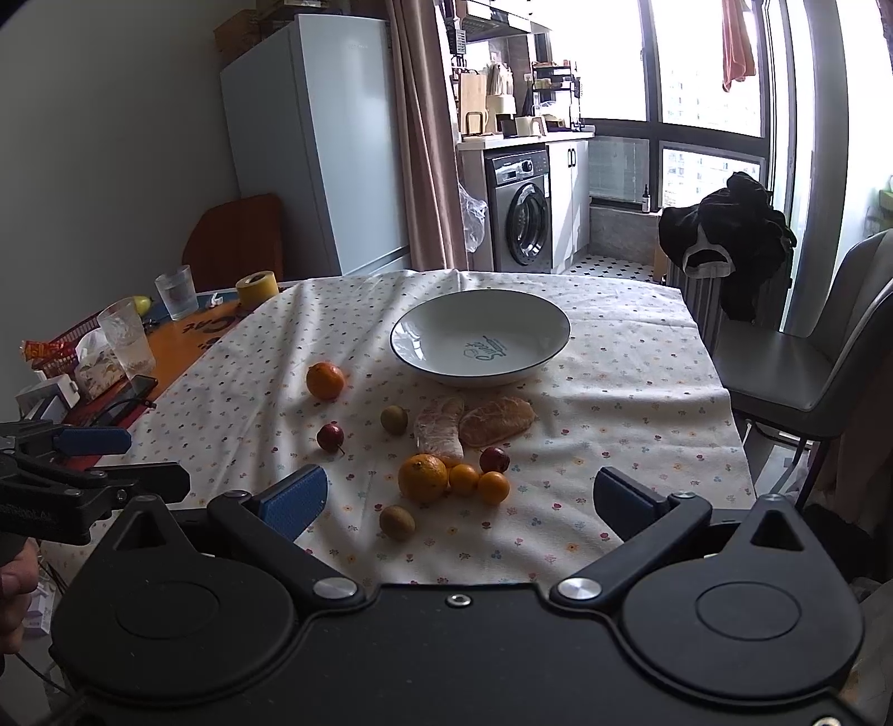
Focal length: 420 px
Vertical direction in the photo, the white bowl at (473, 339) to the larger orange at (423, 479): down.
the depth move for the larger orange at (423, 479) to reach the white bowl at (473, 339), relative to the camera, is farther
